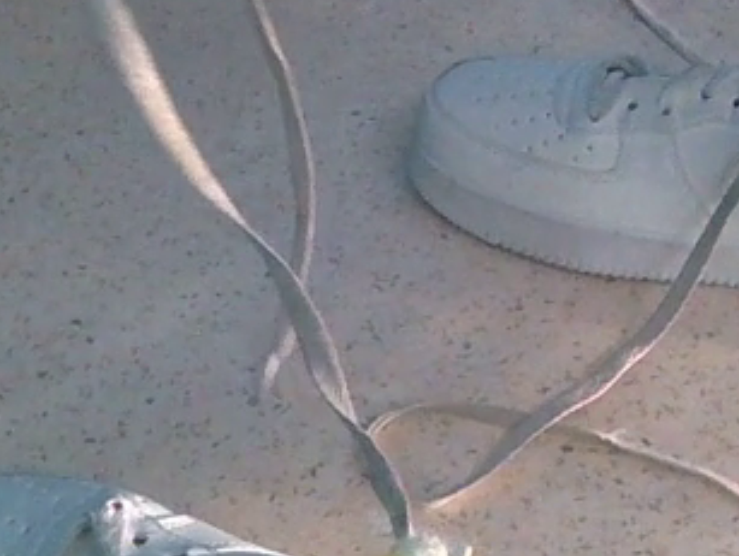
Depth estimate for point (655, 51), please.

about 49.4 centimeters

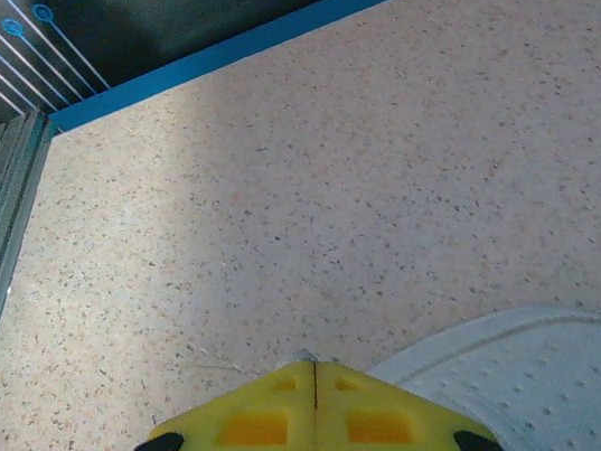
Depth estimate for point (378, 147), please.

about 30.5 centimeters

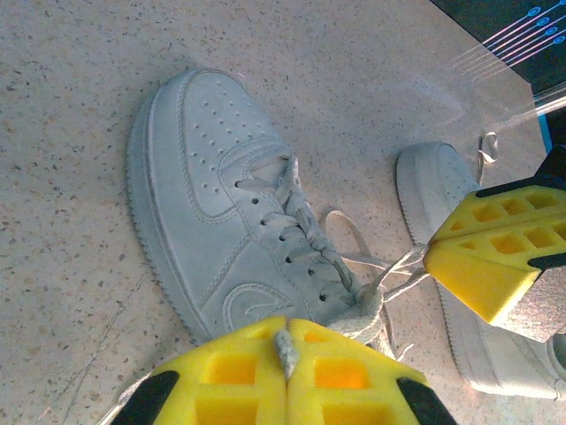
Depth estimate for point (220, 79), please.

about 21.5 centimeters

